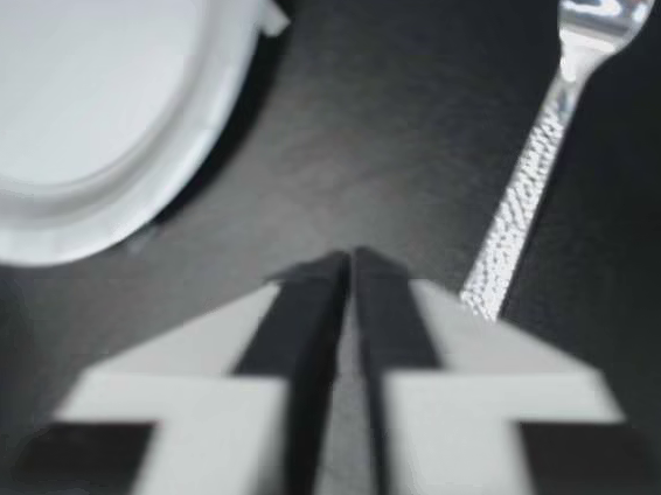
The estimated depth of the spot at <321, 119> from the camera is 249 mm.
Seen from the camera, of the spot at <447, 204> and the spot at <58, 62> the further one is the spot at <58, 62>.
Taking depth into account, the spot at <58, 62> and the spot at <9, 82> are 28 mm apart.
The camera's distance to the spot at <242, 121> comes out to 262 mm.
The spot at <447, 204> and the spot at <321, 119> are 52 mm apart.
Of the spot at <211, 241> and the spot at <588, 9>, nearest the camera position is the spot at <588, 9>.
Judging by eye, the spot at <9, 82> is 304 mm from the camera.
